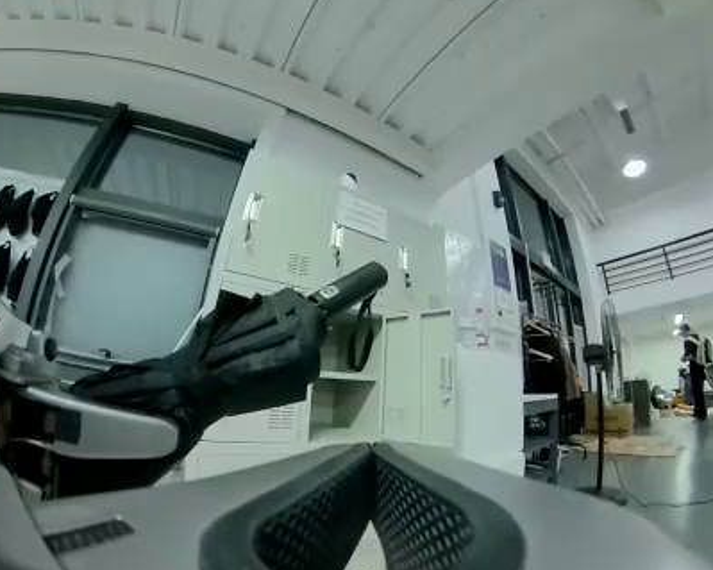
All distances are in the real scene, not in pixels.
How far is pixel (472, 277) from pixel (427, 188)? 101.0 cm
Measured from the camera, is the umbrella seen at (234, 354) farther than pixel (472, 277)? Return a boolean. false
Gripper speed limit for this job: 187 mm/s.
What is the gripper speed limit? 187 mm/s
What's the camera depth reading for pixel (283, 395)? 20.8 cm
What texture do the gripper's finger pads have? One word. Mesh
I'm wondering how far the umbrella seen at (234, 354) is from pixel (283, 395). 5.2 cm
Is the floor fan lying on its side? No, the fan is standing upright.
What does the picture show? A folded black umbrella is in front of pale lockers in a white industrial-style room, with gripper fingers at the bottom and a standing fan and a person to the right.
